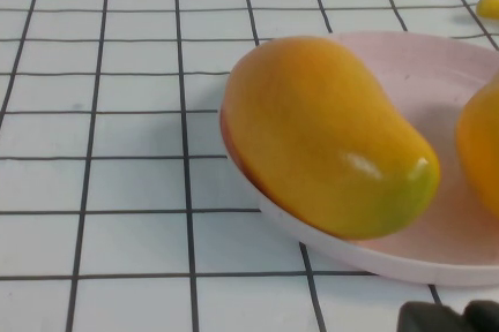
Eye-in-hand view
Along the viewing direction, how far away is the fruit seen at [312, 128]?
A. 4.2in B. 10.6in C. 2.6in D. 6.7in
B.
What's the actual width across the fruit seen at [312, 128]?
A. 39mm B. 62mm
B.
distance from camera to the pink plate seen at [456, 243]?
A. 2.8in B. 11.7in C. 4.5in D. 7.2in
B.
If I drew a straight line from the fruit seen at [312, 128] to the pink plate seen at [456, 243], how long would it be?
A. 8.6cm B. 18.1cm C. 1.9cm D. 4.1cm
A.
